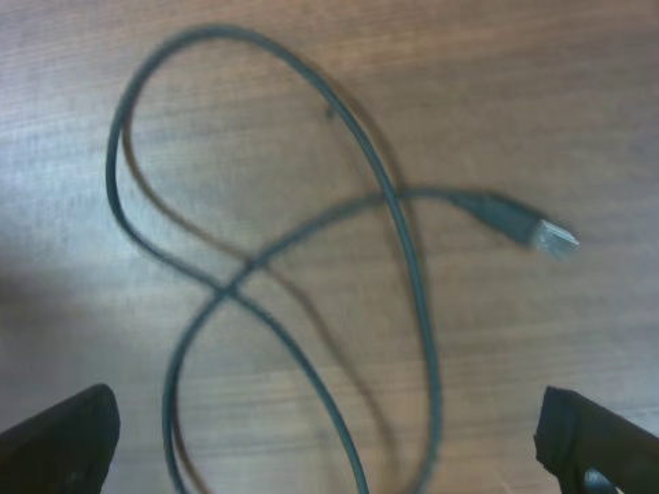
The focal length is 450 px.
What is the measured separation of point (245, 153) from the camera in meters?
0.201

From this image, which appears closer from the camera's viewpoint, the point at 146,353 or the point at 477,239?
the point at 477,239

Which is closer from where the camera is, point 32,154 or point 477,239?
point 477,239

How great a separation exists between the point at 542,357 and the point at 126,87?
0.223 meters

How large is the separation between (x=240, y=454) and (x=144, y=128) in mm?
159

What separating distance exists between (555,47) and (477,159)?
2.19 inches

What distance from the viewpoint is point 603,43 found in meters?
0.180

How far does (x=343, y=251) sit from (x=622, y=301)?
0.394ft

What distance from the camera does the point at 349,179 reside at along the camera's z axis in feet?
0.643

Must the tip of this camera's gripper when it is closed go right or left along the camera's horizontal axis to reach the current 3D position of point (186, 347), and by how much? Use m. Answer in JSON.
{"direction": "left", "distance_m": 0.068}

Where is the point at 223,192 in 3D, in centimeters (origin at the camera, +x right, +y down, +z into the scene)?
(-4.8, -2.5, 20.3)

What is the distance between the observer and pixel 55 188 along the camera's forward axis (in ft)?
0.697

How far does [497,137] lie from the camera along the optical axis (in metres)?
0.187

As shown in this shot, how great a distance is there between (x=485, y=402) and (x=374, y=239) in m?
0.087

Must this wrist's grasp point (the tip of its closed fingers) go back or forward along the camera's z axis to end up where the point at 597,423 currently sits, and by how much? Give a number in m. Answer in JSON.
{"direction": "back", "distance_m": 0.018}

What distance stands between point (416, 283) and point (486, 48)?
0.340 ft

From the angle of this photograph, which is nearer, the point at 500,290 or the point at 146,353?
the point at 500,290

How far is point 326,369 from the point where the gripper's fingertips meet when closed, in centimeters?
11.0

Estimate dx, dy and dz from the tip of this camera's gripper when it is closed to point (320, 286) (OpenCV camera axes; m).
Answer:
(-0.005, -0.017, 0.106)

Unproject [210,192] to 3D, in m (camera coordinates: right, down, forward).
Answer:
(-0.054, -0.025, 0.204)

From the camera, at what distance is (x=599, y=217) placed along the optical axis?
0.185 meters

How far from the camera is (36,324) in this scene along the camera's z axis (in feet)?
0.716

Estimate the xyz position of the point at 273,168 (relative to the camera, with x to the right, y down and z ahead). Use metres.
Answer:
(-0.025, -0.035, 0.200)

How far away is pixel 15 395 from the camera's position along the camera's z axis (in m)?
0.222

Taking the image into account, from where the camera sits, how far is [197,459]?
0.699ft
